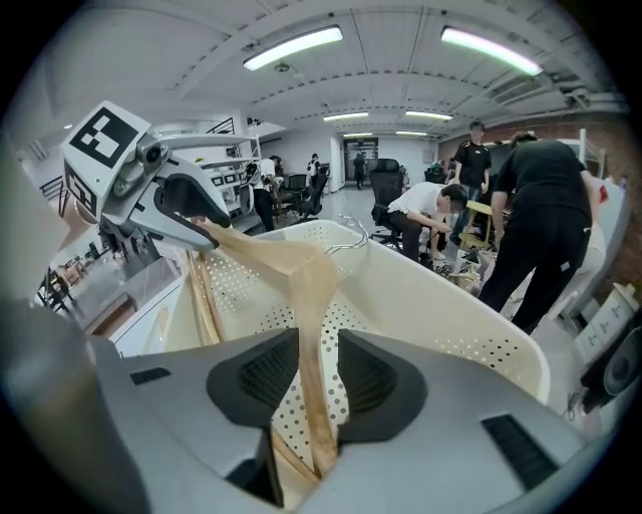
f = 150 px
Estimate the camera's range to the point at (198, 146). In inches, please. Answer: 79.4 inches
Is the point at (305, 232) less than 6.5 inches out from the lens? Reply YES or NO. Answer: NO
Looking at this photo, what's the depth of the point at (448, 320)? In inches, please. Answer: 4.9 inches
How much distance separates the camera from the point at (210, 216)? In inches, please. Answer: 6.9 inches
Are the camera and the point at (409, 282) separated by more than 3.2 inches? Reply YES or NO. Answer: YES
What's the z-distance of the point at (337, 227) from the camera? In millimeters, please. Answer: 271 millimeters
